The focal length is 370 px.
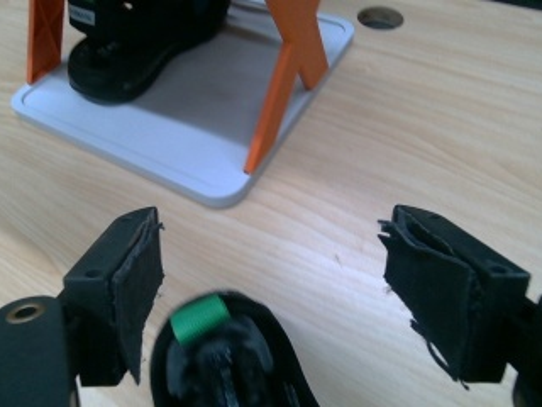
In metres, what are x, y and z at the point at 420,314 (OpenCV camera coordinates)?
(0.035, 0.026, 0.089)

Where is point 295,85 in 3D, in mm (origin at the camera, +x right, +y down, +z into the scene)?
(21, -104, 329)

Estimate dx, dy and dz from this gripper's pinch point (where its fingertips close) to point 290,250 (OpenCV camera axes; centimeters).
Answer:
(1.2, 2.5, 13.5)

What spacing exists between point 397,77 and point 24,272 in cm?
34.6

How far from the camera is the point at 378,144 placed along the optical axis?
0.303 meters

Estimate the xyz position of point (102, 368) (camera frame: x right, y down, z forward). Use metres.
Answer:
(-0.032, 0.032, 0.068)

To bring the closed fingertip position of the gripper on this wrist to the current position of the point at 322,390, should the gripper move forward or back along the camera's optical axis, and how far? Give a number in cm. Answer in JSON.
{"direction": "forward", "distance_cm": 8.8}

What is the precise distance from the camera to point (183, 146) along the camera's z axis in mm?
285

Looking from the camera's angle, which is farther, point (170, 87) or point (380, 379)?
point (170, 87)

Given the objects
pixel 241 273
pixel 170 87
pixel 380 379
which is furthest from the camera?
pixel 170 87

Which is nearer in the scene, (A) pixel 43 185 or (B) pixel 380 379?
(B) pixel 380 379

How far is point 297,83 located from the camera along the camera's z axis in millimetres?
330

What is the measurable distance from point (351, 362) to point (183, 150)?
0.188 m

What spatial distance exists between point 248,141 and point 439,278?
0.734 ft

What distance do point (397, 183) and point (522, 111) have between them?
14.3 centimetres

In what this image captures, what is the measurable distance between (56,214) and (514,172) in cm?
34.3

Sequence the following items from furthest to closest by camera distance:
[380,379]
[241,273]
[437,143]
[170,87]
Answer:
[170,87] > [437,143] > [241,273] > [380,379]

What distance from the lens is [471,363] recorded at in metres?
0.074

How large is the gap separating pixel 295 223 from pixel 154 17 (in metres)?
0.217

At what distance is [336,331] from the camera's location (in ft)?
0.719

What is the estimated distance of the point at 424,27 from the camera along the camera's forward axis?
15.61 inches

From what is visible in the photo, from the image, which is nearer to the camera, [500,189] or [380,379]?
[380,379]

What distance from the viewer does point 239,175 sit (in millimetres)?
267

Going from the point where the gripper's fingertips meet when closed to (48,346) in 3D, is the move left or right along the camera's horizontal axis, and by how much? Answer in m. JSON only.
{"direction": "left", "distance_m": 0.033}

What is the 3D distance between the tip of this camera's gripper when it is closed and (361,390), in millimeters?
138

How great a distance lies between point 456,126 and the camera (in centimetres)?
31.6

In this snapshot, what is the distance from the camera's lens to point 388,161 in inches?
11.55
